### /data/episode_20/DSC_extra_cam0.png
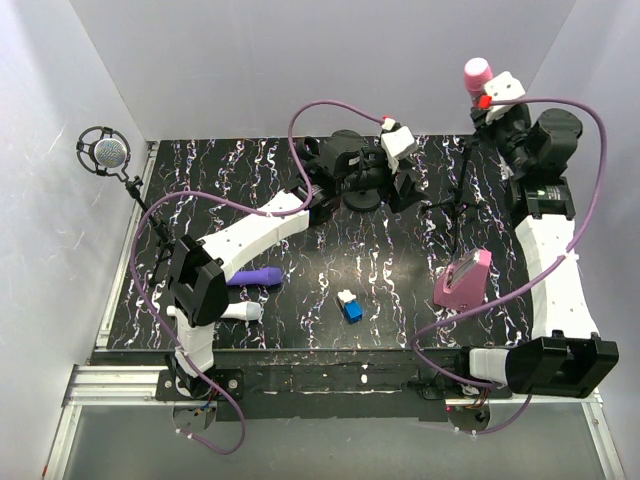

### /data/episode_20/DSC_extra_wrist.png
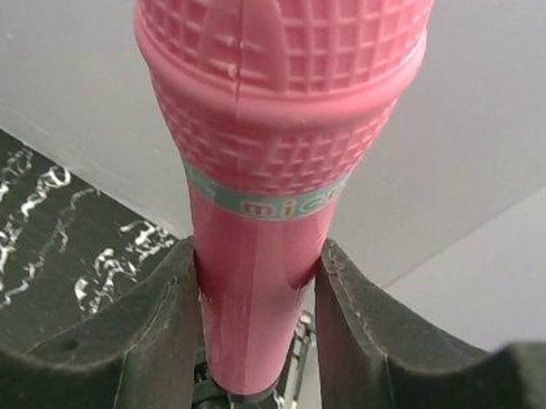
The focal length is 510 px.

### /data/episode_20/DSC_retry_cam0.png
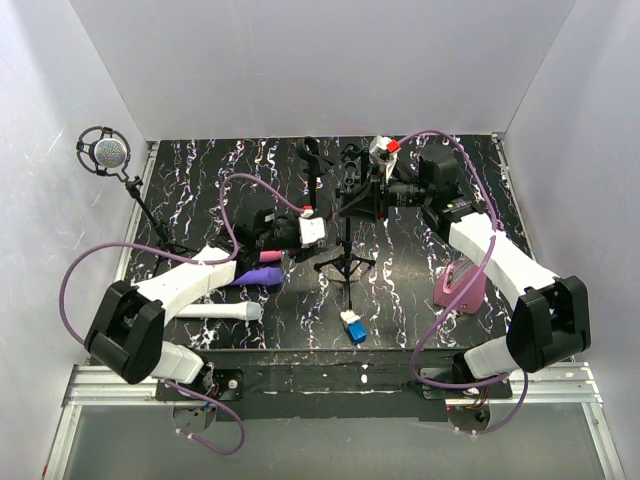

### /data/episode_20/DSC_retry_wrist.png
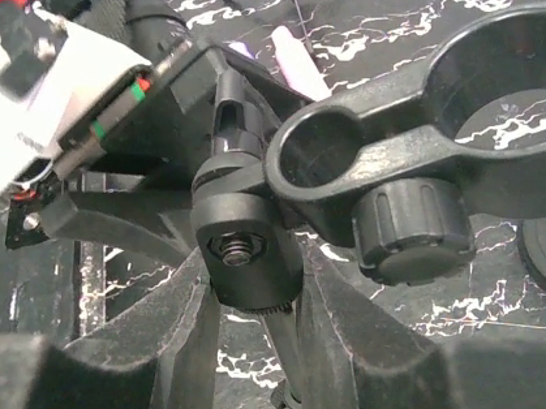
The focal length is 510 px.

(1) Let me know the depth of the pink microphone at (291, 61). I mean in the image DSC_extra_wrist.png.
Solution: I'd say 6.4cm.
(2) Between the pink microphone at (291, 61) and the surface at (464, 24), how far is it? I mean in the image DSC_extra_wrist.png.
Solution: ~44.5cm
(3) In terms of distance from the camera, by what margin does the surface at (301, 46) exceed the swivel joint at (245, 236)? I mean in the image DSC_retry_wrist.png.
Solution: Looks like 42.5cm.
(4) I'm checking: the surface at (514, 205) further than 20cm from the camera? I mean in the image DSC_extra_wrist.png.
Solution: Yes.
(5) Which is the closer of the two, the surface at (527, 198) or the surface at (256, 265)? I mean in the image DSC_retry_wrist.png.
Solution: the surface at (527, 198)
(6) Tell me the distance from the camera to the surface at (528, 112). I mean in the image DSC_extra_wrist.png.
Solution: It's 48.7cm away.
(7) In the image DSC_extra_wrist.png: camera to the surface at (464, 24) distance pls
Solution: Estimated at 45.1cm.
